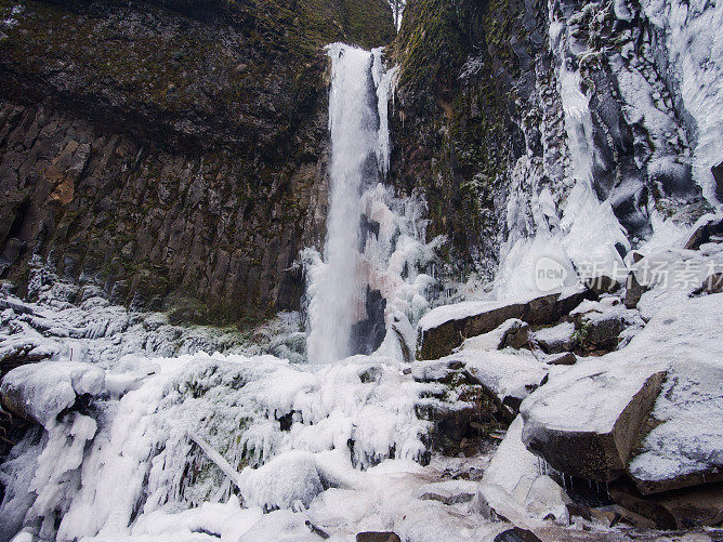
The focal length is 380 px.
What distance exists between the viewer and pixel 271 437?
4630 mm

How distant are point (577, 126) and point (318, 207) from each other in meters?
9.60

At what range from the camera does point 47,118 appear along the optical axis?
43.8ft

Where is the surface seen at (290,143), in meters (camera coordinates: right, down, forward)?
(-3.00, -5.34, 15.71)

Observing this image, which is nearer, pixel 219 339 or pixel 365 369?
pixel 365 369

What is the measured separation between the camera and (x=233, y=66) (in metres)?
15.0

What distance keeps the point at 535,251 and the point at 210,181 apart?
40.0ft

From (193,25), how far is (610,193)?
625 inches

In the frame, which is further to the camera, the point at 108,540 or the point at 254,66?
the point at 254,66

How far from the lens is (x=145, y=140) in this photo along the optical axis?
14513mm

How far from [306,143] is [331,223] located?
12.1 ft

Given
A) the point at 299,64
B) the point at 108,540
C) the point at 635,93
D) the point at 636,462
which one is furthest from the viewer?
the point at 299,64

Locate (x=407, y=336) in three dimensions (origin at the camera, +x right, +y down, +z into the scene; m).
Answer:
(1.17, 1.72, 9.86)

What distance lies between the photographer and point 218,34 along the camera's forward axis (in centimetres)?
1500

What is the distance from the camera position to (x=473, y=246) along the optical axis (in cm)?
1194

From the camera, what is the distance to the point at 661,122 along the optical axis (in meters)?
6.39

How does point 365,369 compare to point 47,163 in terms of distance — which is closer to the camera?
point 365,369

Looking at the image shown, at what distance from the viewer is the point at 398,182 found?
14.5 metres

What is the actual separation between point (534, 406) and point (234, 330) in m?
12.1

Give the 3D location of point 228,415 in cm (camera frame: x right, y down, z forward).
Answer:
(-178, 194, 495)

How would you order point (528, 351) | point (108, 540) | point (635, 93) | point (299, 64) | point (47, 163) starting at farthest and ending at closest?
point (299, 64) > point (47, 163) > point (635, 93) > point (528, 351) > point (108, 540)

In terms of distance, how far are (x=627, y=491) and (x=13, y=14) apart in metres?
20.5

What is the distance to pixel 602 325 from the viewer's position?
5.28 m
